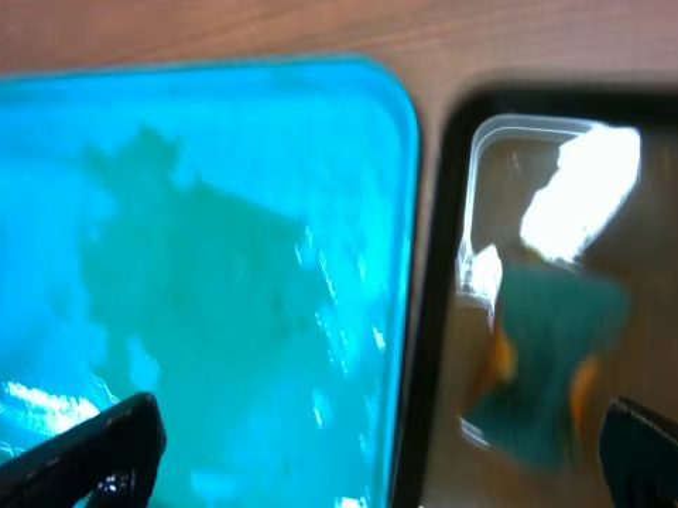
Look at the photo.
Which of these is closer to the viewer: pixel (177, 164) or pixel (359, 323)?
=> pixel (359, 323)
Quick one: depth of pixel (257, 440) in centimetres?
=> 28.8 centimeters
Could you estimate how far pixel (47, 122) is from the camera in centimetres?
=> 37.3 centimeters
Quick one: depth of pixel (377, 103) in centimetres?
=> 26.3 centimeters
